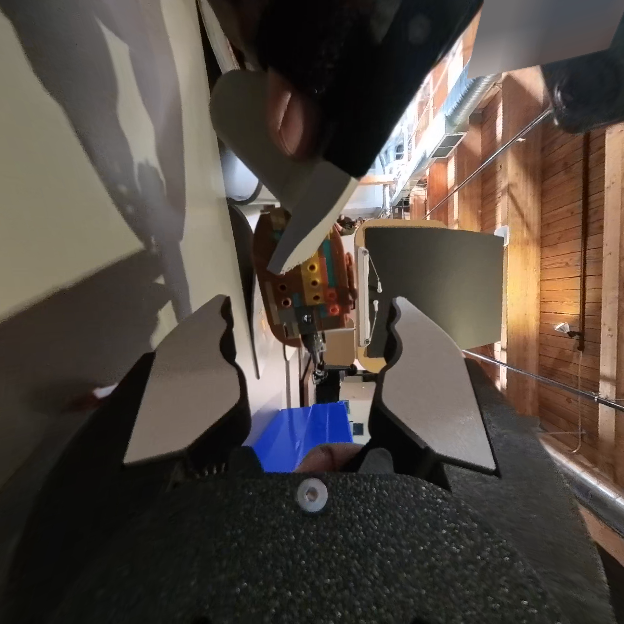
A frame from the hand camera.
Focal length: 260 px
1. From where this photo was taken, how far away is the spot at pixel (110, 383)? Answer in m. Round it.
0.10 m
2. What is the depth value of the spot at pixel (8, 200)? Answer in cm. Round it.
7 cm
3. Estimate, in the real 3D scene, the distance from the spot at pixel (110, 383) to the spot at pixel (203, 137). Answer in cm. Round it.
17 cm
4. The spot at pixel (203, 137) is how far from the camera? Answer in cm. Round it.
18 cm
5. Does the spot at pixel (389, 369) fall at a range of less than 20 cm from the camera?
Yes
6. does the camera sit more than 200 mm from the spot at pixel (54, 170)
No
